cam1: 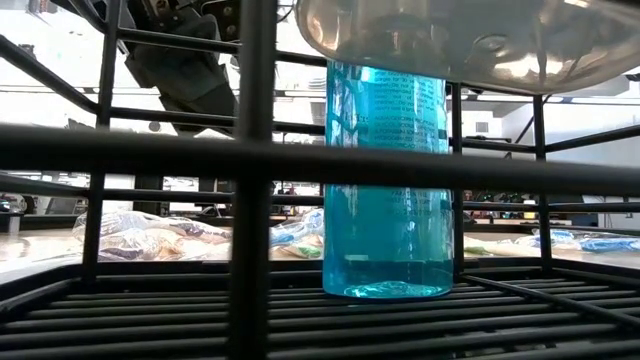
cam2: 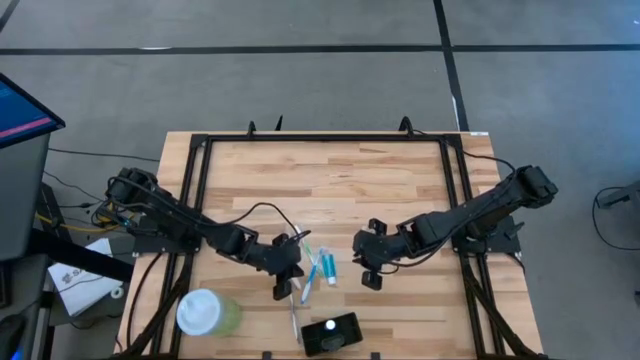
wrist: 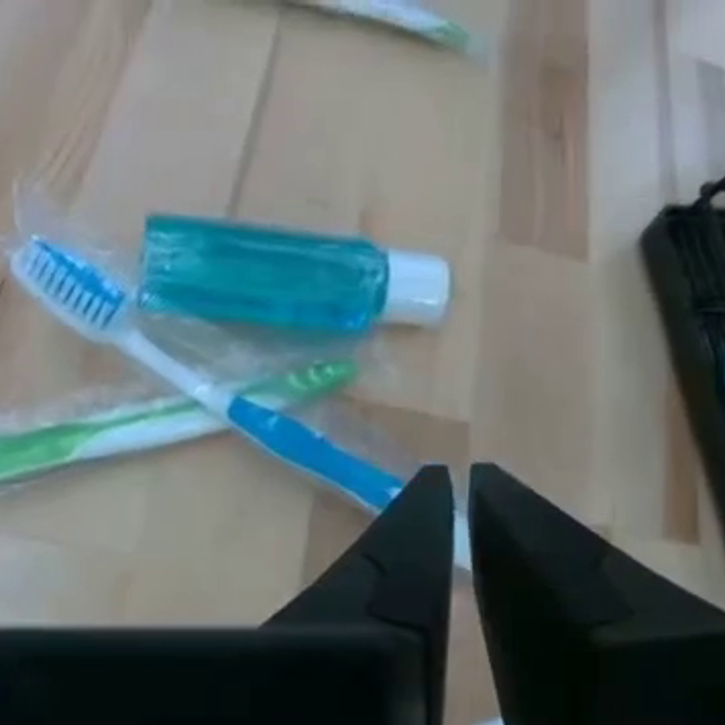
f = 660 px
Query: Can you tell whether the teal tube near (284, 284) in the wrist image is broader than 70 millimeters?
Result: No
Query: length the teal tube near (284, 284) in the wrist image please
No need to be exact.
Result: 89 millimeters
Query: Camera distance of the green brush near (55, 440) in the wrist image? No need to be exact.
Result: 166 millimeters
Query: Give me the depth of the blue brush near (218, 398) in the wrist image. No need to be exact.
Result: 179 millimeters
